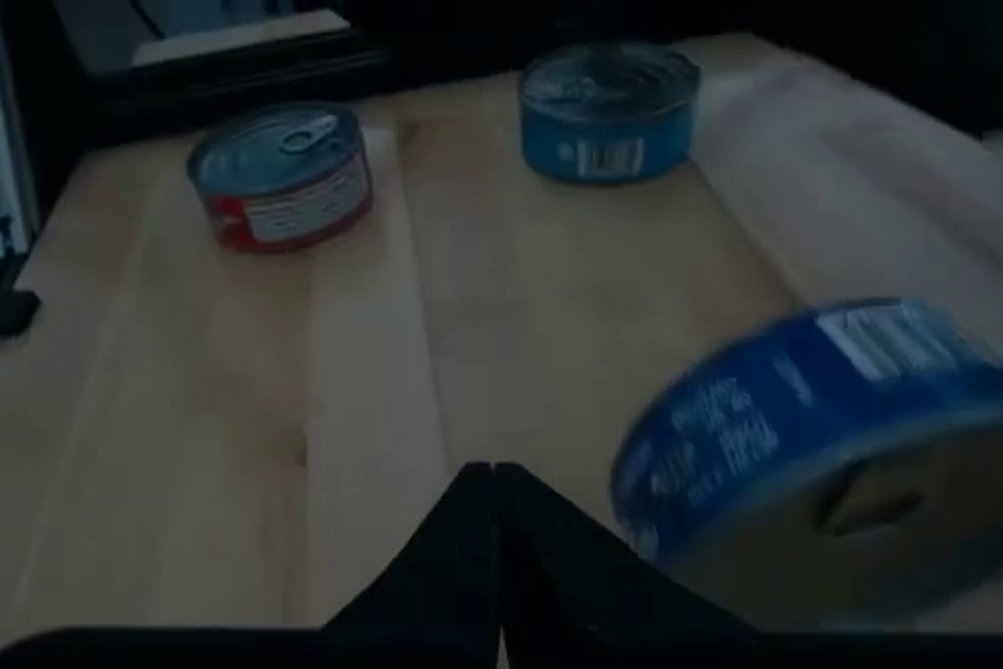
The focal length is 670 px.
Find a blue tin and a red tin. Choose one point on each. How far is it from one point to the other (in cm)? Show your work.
Blue tin: pixel (606, 107), depth ≈ 29.5 cm
Red tin: pixel (282, 177), depth ≈ 29.1 cm
Gap across the image ≈ 14.7 cm
Depth gap = 29.5 - 29.1 = 0.4 cm
Distance = √(gap across the image² + depth gap²) = √(14.7² + 0.4²) = 14.7 cm
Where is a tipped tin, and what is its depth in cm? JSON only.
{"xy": [835, 456], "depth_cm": 10.4}
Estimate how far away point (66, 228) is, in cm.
35.3
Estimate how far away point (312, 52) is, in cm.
41.6
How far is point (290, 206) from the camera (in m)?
0.292
